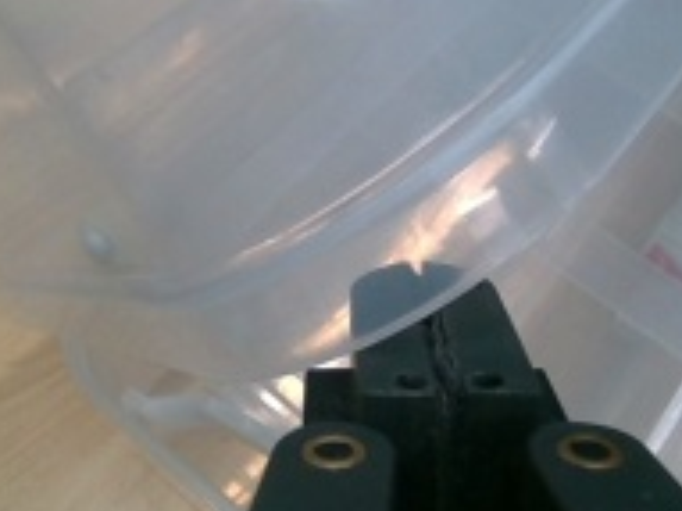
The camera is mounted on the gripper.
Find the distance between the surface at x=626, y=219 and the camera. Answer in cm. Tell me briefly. Close to 38.3 cm.
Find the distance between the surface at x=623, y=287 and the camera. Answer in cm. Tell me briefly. Close to 36.4 cm.
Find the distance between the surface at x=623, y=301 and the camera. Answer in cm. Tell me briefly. Close to 36.0 cm.
